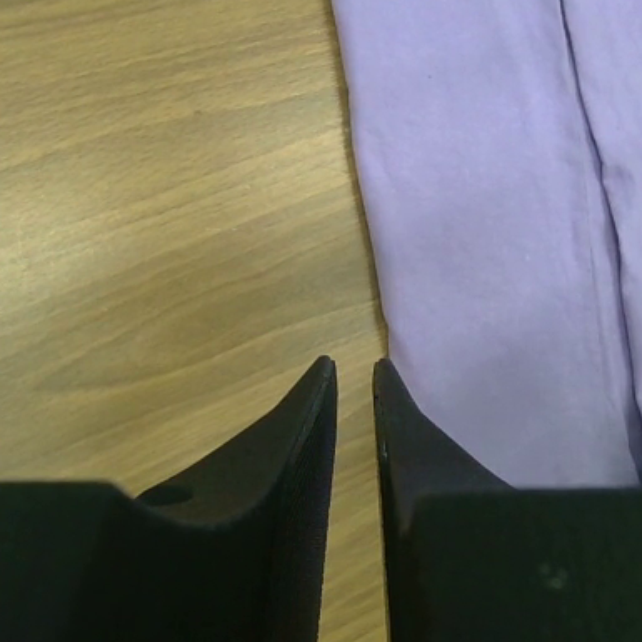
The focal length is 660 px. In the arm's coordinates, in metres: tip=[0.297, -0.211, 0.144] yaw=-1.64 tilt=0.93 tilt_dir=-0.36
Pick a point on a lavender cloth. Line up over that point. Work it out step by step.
Lavender cloth: pixel (547, 44)
Where the gripper would land: (253, 337)
Offset right in the picture ≈ 0.139 m
Offset up in the picture ≈ 0.137 m
Picture right, in the arm's axes = (cos(yaw), sin(yaw)) = (cos(-1.64), sin(-1.64)) = (-0.069, -0.998)
Picture up, in the arm's axes = (-sin(yaw), cos(yaw)) = (0.998, -0.069)
Move = offset right * picture right + offset up * picture up = 0.139 * (-0.069, -0.998) + 0.137 * (0.998, -0.069) = (0.127, -0.148) m
Target = tip + move = (0.297, -0.211) + (0.127, -0.148) = (0.424, -0.359) m
Distance to move = sqrt(0.127^2 + (-0.148)^2) = 0.195 m
Already lined up (within 0.02 m)? 0.195 >= 0.02, so no
